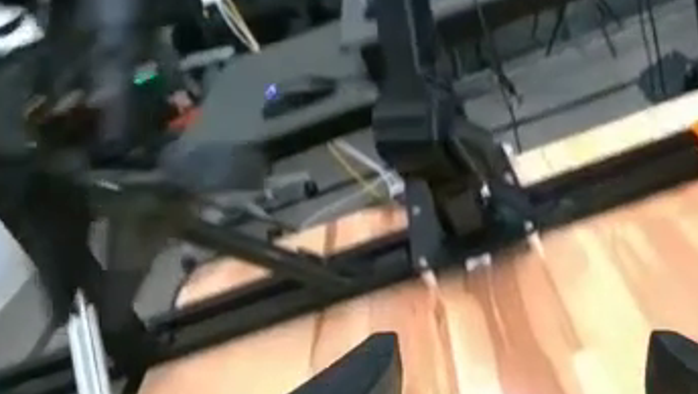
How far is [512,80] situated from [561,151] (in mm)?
2791

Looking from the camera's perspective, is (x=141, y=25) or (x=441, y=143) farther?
(x=441, y=143)

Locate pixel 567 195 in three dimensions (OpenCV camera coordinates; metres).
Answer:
(0.219, -0.002, 0.633)

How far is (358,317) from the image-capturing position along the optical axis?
627mm

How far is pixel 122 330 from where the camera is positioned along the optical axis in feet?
2.236

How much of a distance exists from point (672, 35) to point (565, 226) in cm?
287.5

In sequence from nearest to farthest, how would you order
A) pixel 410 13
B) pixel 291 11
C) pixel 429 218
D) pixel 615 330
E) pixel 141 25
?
pixel 141 25
pixel 615 330
pixel 410 13
pixel 429 218
pixel 291 11

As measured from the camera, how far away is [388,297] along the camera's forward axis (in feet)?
2.088

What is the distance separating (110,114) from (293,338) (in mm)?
330

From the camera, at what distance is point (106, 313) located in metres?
0.672

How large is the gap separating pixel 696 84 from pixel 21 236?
8.330 ft

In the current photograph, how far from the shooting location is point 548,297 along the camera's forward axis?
535 mm

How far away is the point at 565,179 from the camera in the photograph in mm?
654

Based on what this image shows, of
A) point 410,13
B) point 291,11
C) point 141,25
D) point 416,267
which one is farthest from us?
point 291,11

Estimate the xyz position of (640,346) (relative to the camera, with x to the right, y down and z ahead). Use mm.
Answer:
(212, 108, 444)

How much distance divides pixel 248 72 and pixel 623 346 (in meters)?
1.112

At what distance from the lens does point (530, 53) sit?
11.687ft

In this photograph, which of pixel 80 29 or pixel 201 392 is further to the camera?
pixel 201 392

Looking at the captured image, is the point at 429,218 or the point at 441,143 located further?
the point at 429,218

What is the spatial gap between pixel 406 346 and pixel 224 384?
0.592 ft

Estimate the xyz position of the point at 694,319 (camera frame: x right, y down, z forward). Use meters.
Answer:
(0.253, 0.089, 0.441)

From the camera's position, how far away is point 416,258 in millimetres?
628

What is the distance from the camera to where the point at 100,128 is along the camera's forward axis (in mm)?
375
